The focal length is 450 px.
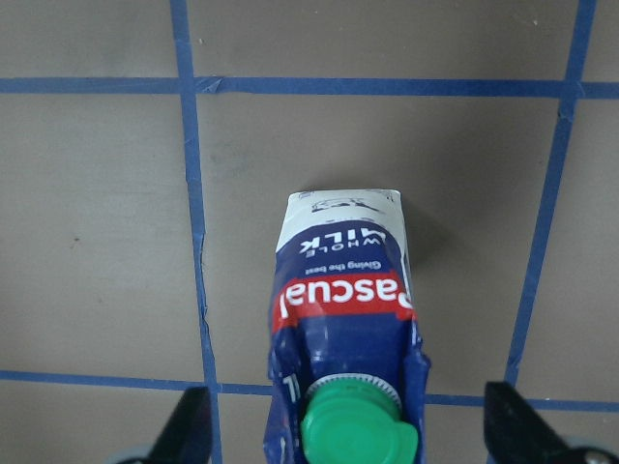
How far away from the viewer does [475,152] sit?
0.288 metres

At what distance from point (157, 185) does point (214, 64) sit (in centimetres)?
9.1

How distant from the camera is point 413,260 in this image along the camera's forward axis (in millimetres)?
318

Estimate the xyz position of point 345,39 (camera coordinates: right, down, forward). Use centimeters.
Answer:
(2.1, -11.6, 27.0)

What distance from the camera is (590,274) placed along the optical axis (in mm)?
312

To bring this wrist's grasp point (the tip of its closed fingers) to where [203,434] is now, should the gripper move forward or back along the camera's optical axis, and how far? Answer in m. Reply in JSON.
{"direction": "back", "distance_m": 0.025}

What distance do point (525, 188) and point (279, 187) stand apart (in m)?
0.163

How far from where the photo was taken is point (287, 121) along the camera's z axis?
0.949ft

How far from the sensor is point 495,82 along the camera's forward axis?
0.272 meters

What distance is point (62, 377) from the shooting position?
0.380 meters

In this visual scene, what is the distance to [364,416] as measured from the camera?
5.22 inches

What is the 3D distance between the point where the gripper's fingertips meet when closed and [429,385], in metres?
0.222

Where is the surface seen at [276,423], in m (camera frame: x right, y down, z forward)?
(-0.012, 0.064, 0.150)

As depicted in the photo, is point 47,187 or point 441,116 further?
point 47,187

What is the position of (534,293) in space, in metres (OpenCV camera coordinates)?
(0.159, 0.044, 0.321)

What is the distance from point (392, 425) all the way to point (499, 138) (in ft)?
0.700

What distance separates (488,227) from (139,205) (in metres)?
0.243

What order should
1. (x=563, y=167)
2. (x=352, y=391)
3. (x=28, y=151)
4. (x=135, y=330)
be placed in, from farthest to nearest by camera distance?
(x=135, y=330) → (x=28, y=151) → (x=563, y=167) → (x=352, y=391)

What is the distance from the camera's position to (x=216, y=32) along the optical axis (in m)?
0.273

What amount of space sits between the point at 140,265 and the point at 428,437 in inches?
10.70

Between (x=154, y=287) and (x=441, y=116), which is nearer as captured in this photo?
(x=441, y=116)

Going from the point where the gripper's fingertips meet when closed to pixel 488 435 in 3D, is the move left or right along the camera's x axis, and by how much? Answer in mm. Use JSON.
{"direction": "right", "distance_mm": 44}

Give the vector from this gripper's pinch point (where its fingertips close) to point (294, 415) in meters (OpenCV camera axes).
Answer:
(-0.017, -0.001, -0.021)

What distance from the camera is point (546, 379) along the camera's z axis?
34.7cm

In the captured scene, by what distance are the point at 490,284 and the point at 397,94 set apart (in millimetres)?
150

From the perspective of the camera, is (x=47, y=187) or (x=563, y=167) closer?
(x=563, y=167)

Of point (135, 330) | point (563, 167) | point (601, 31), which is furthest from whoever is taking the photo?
point (135, 330)
